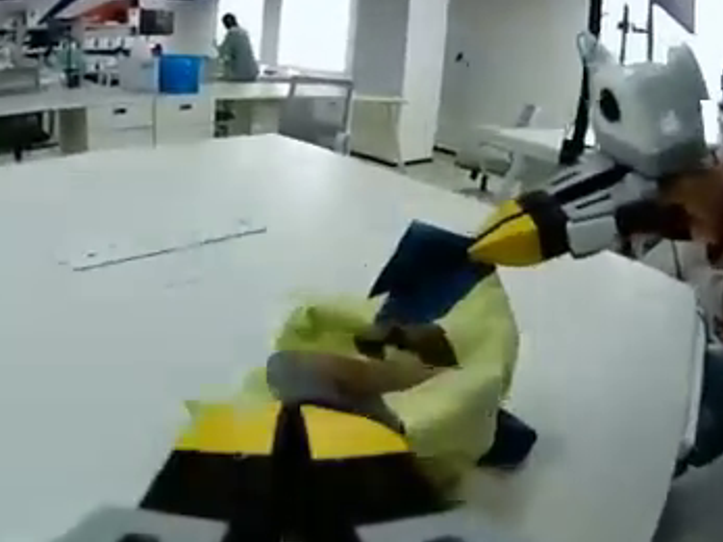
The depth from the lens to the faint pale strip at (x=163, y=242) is 20.4 inches.
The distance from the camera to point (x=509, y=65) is 174.9 inches.
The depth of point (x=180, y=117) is 90.3 inches.
